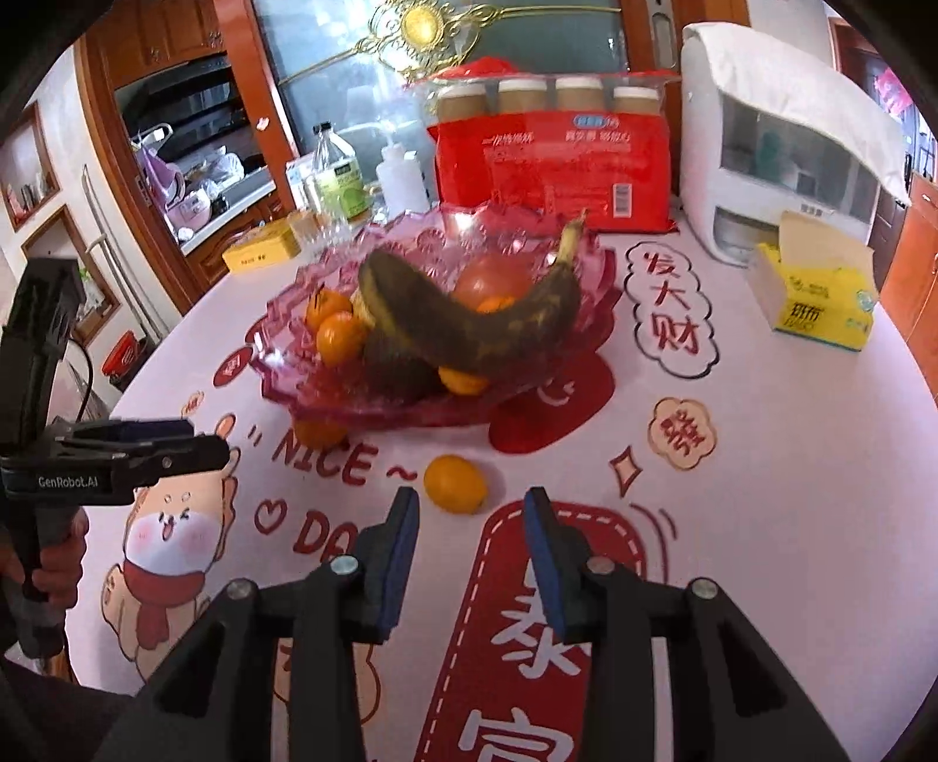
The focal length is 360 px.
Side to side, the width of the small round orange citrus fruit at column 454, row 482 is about 3.5 cm.
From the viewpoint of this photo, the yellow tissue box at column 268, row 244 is 49.0 cm away.
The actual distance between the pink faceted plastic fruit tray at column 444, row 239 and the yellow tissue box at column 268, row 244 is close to 36.3 cm.
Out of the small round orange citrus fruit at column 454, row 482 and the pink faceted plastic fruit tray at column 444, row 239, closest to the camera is the small round orange citrus fruit.
